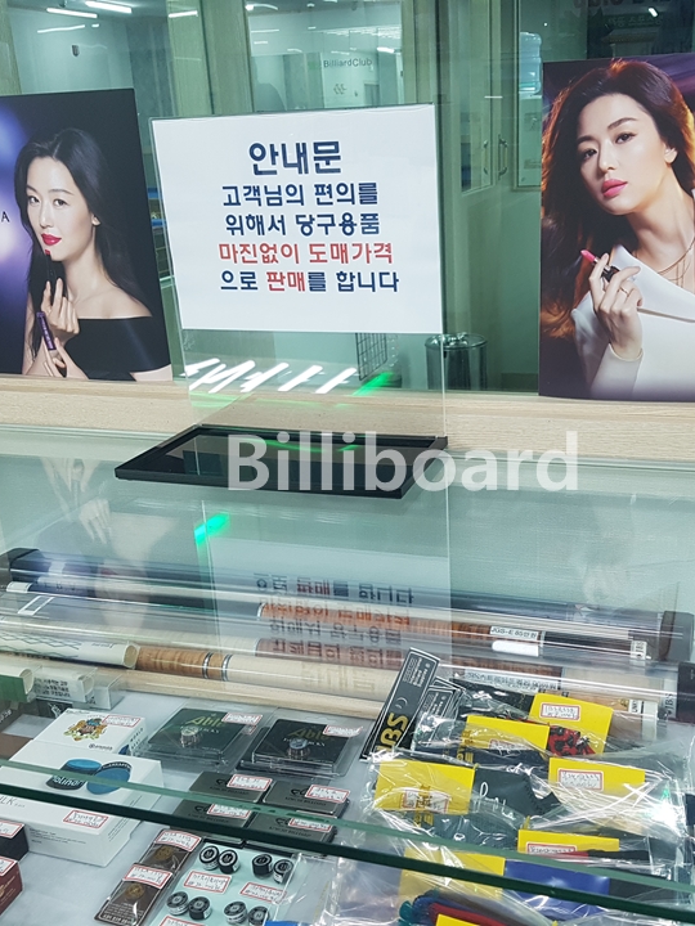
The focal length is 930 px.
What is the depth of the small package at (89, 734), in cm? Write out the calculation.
Opposite edges: (47, 726), (143, 739)
True size ~ 8.2 cm
Size in pixels = sqrt((143 - 47)**2 + (739 - 726)**2) = 97 px
Distance from the camera = focal length * true size / size in pixels = 930 * 8.2 / 97 = 78.6 cm
